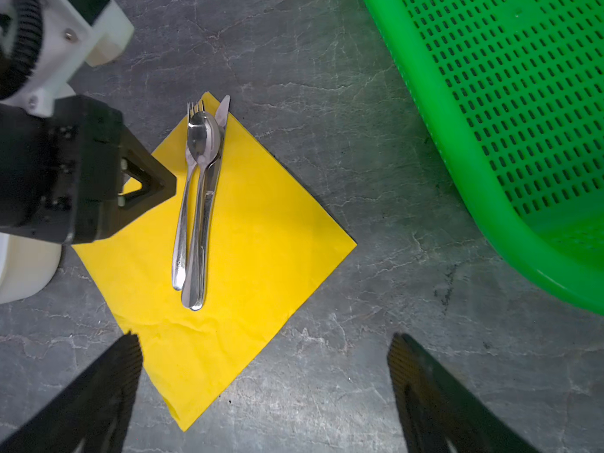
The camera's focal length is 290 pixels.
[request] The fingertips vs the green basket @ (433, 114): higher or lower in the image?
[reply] In the image, the fingertips appear lower than the green basket @ (433, 114).
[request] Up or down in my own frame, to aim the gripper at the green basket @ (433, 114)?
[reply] It's up in the gripper's frame.
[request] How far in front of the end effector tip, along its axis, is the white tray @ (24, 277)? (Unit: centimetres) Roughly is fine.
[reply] About 14 centimetres, forward only.
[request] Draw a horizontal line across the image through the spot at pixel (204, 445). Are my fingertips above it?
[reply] Yes.
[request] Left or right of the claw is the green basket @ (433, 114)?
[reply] For the green basket @ (433, 114), it's right.
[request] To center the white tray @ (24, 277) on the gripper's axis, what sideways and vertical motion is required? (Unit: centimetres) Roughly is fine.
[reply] It's 21 centimetres to the left and 10 centimetres down in the gripper's frame.
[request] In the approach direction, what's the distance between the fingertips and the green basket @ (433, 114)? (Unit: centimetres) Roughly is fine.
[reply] About 9 centimetres.
